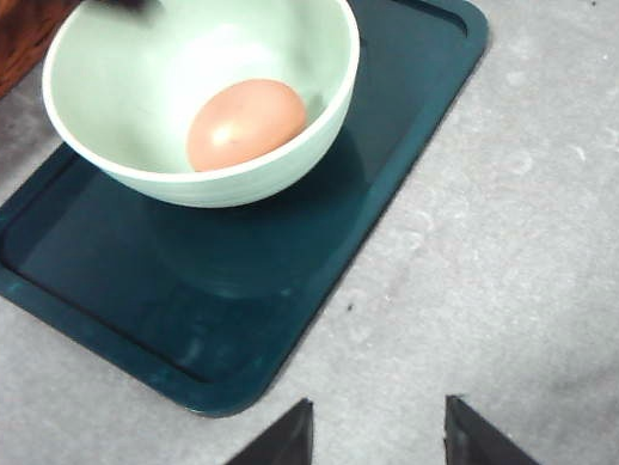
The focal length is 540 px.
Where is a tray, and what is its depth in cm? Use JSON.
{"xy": [197, 299], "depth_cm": 24.9}
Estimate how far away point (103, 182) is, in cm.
27.6
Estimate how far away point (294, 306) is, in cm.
24.4
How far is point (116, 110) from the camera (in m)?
0.253
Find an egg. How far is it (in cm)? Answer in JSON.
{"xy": [251, 118], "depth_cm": 24.1}
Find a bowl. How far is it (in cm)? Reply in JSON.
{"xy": [129, 77], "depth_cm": 26.0}
